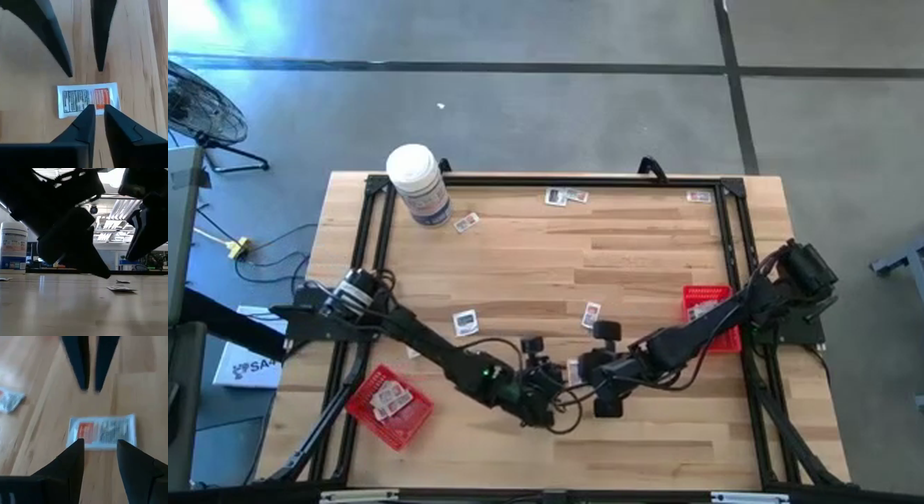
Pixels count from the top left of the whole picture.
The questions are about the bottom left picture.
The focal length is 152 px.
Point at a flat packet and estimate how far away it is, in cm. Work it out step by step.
Location: (102, 431)
Edge pixels: (67, 435), (135, 431)
Span in pixels = sqrt((135 - 67)**2 + (435 - 431)**2) = 68 px
Real span ~ 6.5 cm
Distance from the camera = focal length * real span / span in pixels = 152 * 6.5 / 68 = 14.5 cm
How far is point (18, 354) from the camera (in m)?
0.25
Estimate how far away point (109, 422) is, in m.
0.15
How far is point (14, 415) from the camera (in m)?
0.18
